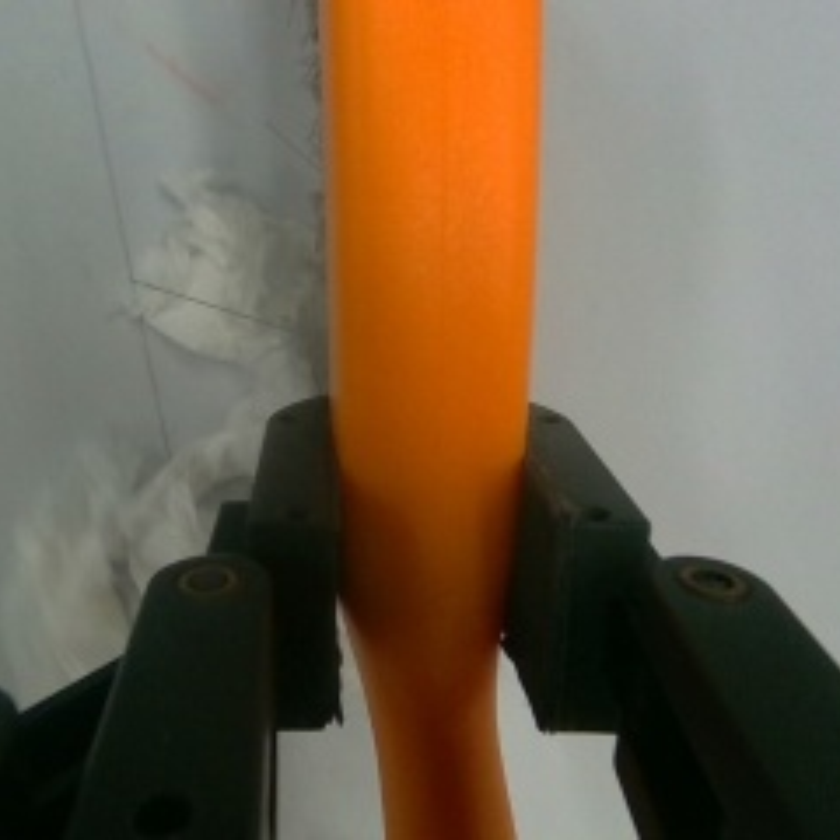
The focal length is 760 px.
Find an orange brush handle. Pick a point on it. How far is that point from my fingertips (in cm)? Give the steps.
Where the fingertips would meet: at (404, 478), depth ≈ 11.2 cm
Orange brush handle: at (428, 264), depth ≈ 8.0 cm
Forward = object depth - fingertip depth = 8.0 - 11.2 = -3.2 cm
Right of the fingertips ≈ 0.0 cm
Down from the fingertips ≈ -2.5 cm
Straight-line distance = √(forward² + right² + down²) = √((-3.2)² + 0.0² + (-2.5)²) = 4.1 cm
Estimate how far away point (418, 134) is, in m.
0.077
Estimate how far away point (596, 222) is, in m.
0.162
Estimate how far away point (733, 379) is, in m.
0.164
